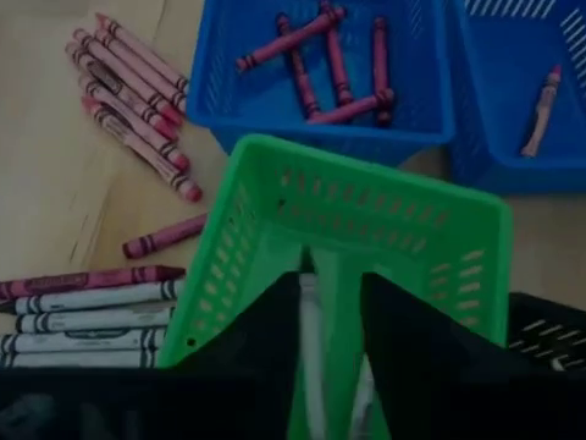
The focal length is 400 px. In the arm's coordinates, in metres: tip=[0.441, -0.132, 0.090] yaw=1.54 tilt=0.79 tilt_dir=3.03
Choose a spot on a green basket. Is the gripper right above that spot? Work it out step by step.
Green basket: pixel (387, 221)
Where the gripper would land: (305, 340)
Gap right in the picture ≈ 0.036 m
Gap up in the picture ≈ 0.049 m
Picture right, in the arm's axes = (cos(yaw), sin(yaw)) = (cos(1.54), sin(1.54)) = (0.031, 1.000)
Picture up, in the arm's axes = (-sin(yaw), cos(yaw)) = (-1.000, 0.031)
Move = gap right * picture right + gap up * picture up = 0.036 * (0.031, 1.000) + 0.049 * (-1.000, 0.031) = (-0.048, 0.038) m
Target = tip + move = (0.441, -0.132) + (-0.048, 0.038) = (0.393, -0.094) m
Length of the move = sqrt((-0.048)^2 + 0.038^2) = 0.061 m
Lined up (within 0.02 m)? 0.061 >= 0.02, so no
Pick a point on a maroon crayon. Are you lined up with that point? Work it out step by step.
Maroon crayon: pixel (145, 245)
Where the gripper would land: (305, 340)
Gap right in the picture ≈ -0.079 m
Gap up in the picture ≈ 0.044 m
Picture right, in the arm's axes = (cos(yaw), sin(yaw)) = (cos(1.54), sin(1.54)) = (0.031, 1.000)
Picture up, in the arm's axes = (-sin(yaw), cos(yaw)) = (-1.000, 0.031)
Move = gap right * picture right + gap up * picture up = -0.079 * (0.031, 1.000) + 0.044 * (-1.000, 0.031) = (-0.046, -0.078) m
Target = tip + move = (0.441, -0.132) + (-0.046, -0.078) = (0.395, -0.210) m
Length of the move = sqrt((-0.046)^2 + (-0.078)^2) = 0.091 m
Lined up (within 0.02 m)? 0.091 >= 0.02, so no
